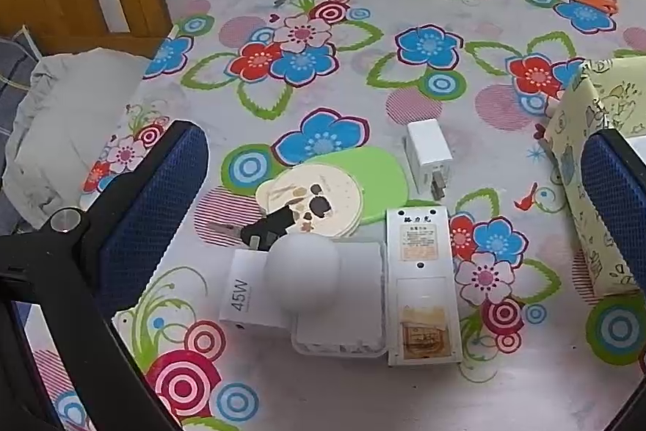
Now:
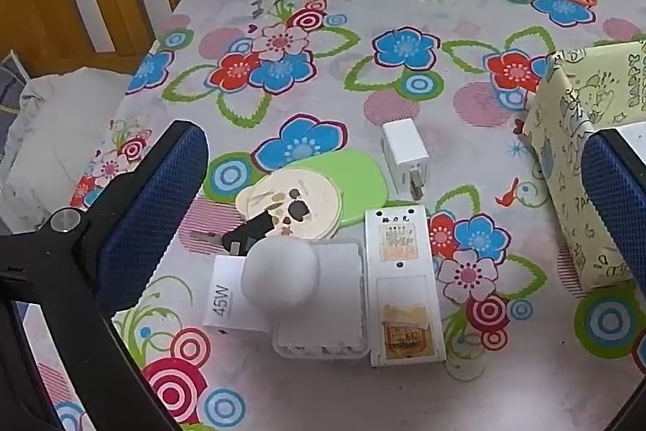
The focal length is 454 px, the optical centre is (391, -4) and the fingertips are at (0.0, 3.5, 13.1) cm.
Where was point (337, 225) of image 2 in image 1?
[357, 223]
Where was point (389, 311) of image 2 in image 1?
[408, 311]
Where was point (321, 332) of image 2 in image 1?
[340, 330]
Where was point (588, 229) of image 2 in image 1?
[606, 238]
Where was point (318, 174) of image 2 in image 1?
[339, 170]
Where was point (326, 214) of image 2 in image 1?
[347, 211]
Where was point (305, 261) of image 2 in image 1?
[326, 258]
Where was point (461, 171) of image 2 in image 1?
[481, 173]
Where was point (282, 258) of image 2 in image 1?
[303, 254]
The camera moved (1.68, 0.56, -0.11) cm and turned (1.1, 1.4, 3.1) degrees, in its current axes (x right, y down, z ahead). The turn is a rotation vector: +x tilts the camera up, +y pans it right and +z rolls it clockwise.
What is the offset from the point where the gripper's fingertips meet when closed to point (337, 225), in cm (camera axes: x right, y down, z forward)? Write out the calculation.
Match in image 1: (357, 223)
Lens distortion: too large to triangulate
Depth by eye ≈ 29.7 cm
Right of the camera ≈ -3.9 cm
Down from the camera ≈ 16.6 cm
Offset = (right, down, depth) - fingertips = (-3.9, 16.6, 29.7) - (0.0, 3.5, 13.1) = (-3.9, 13.1, 16.6) cm
Between the fingers? no
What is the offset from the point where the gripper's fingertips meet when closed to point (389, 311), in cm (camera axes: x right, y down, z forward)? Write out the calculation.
Match in image 1: (408, 311)
Lens distortion: too large to triangulate
Depth by eye ≈ 22.7 cm
Right of the camera ≈ -0.1 cm
Down from the camera ≈ 19.2 cm
Offset = (right, down, depth) - fingertips = (-0.1, 19.2, 22.7) - (0.0, 3.5, 13.1) = (-0.1, 15.7, 9.6) cm
Between the fingers? no
